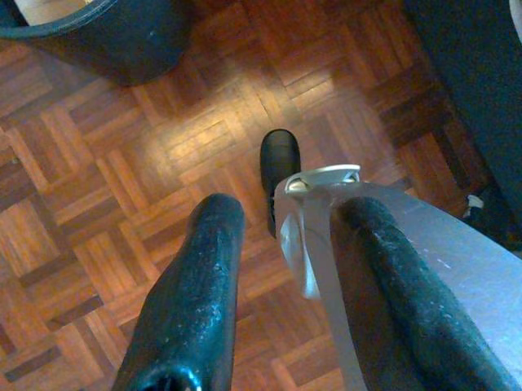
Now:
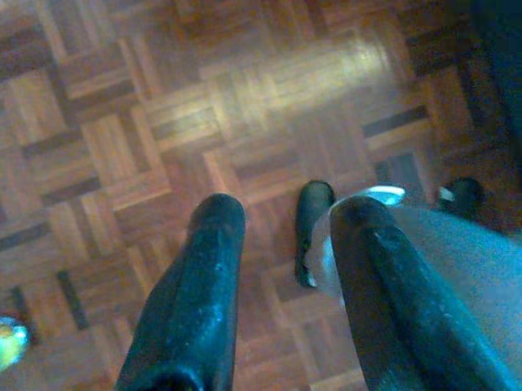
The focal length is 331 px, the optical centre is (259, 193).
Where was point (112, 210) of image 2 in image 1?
[114, 328]
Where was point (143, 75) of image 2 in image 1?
[122, 192]
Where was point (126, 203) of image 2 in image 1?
[127, 319]
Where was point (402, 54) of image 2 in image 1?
[377, 130]
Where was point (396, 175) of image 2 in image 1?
hidden
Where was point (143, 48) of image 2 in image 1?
[117, 166]
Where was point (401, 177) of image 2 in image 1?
hidden
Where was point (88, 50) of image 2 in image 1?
[63, 177]
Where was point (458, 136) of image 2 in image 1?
[446, 201]
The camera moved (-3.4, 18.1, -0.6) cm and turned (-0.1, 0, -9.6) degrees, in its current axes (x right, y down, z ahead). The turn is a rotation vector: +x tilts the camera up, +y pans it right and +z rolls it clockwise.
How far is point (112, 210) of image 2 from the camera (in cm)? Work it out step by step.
In image 1: (114, 328)
Lens distortion: small
With the camera's turn undone = (114, 328) rotated by (0.1, 0, 9.6) degrees = (94, 301)
Shift in y = 301 − 210 = 91 px
Pixels from centre = 301 − 193 = 108 px
Depth = (focal length × move down − pixels from centre × move ahead) / shift = (331 × 18.1 − 108 × (-0.6)) / 91 = (5991.1 − (-64.8)) / 91 = 6055.9 / 91 = 66.5 cm
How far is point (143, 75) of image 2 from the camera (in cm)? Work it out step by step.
In image 1: (122, 192)
Lens distortion: small
With the camera's turn undone = (122, 192) rotated by (0.1, 0, 9.6) degrees = (124, 169)
Shift in y = 169 − 75 = 94 px
Pixels from centre = 169 − 193 = -24 px
Depth = (focal length × move down − pixels from centre × move ahead) / shift = (331 × 18.1 − (-24) × (-0.6)) / 94 = (5991.1 − 14.4) / 94 = 5976.7 / 94 = 63.6 cm
